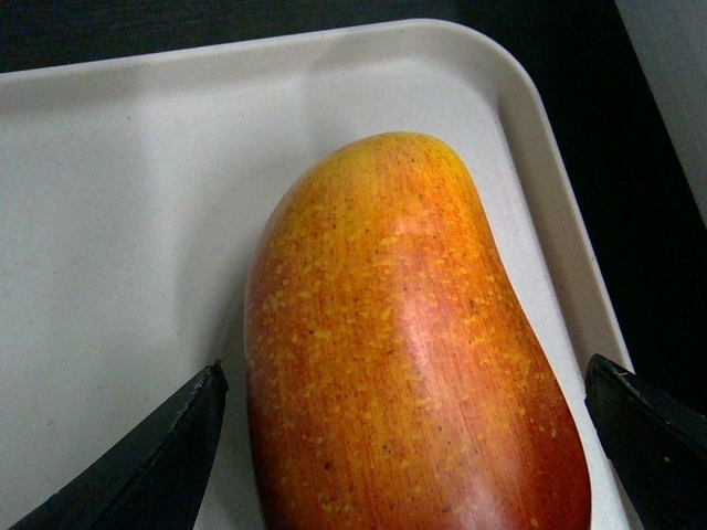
(1) Which object has the greater depth, the mango seen at <409, 354> or the spot at <176, 176>?
Solution: spot at <176, 176>
(2) In this picture, how far from the camera is the spot at <11, 160> in mm? Digits only.
Solution: 129
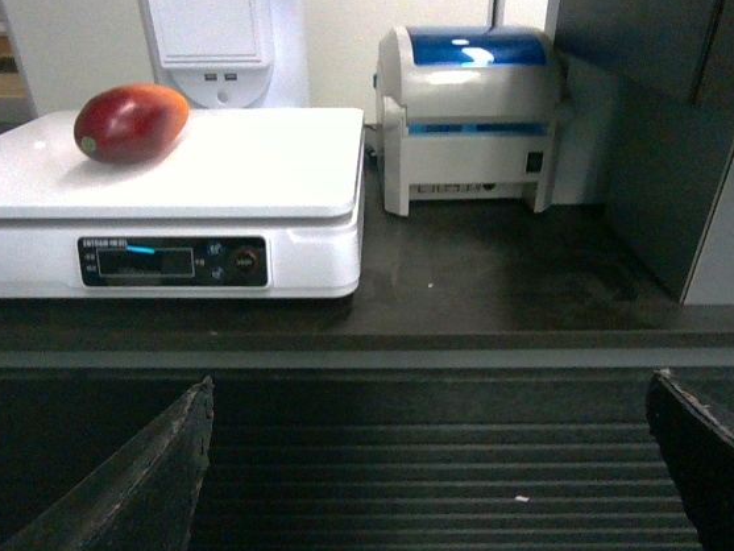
(3) Which object has the greater depth, the white-and-blue printer seen at <471, 114> or the spot at <654, 289>?
Solution: white-and-blue printer seen at <471, 114>
(4) In this picture, how far from the camera is the spot at <210, 65> in mm? Digits only.
Solution: 608
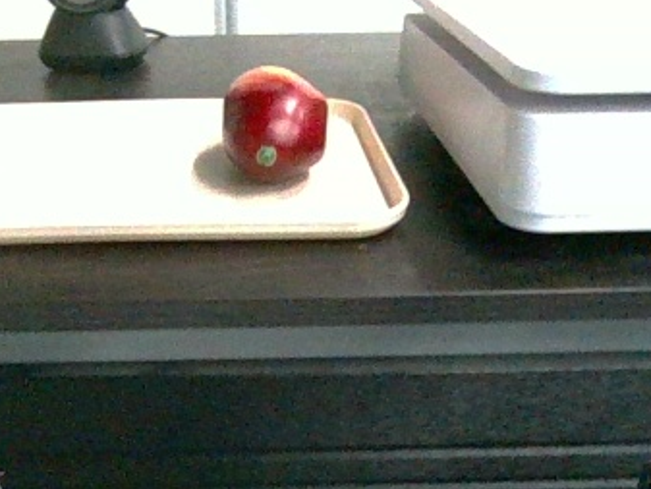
(5) Which object has the greater depth, the spot at <252, 184> or the spot at <640, 430>?
Solution: spot at <252, 184>
(6) In this picture, how far from the camera is the spot at <113, 4> in mm? Digits only.
Solution: 706
